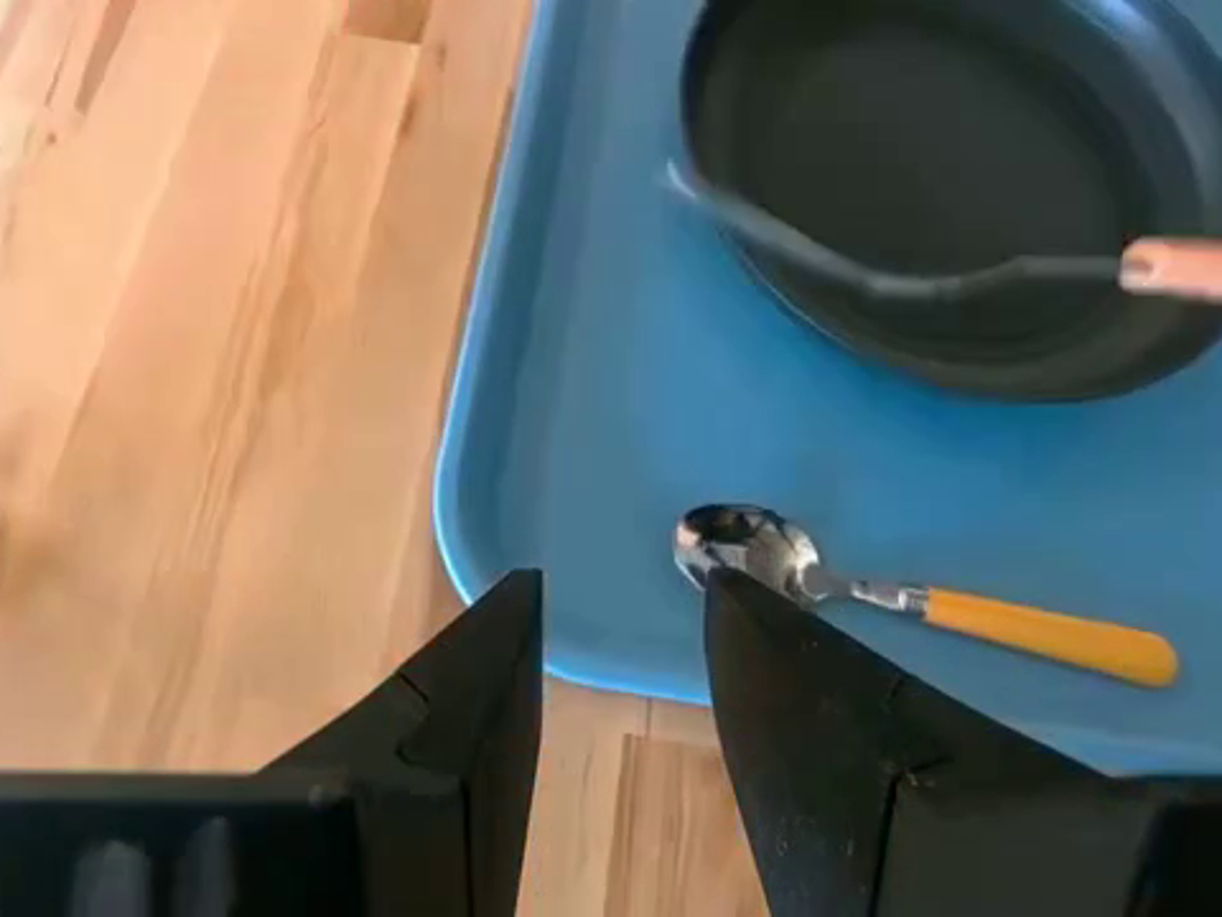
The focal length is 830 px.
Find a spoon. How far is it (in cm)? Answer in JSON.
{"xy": [737, 536], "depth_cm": 29.7}
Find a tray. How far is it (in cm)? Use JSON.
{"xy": [1154, 510], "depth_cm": 33.2}
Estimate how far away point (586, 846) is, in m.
0.279
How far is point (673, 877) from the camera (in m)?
0.277
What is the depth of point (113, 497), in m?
0.308
